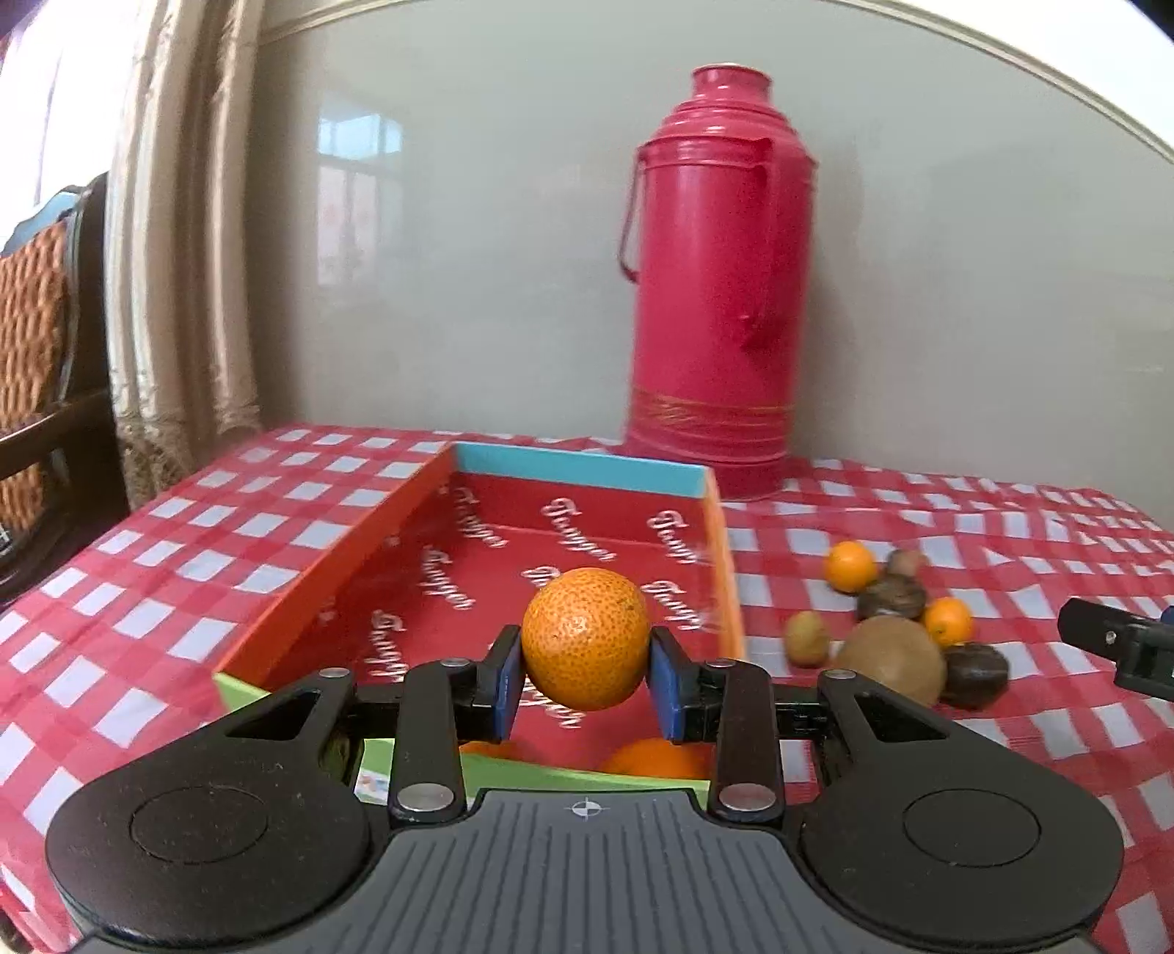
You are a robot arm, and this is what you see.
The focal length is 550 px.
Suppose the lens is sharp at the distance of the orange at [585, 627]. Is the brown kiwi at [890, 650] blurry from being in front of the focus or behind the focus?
Behind the focus.

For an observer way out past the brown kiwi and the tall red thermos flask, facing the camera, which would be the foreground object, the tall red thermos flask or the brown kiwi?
The tall red thermos flask.

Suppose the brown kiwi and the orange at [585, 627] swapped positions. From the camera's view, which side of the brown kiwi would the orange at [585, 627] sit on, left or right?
Right.

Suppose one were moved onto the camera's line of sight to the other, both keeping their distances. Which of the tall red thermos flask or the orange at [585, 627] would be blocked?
The tall red thermos flask.

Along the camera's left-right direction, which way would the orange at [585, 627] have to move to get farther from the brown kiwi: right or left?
Left.

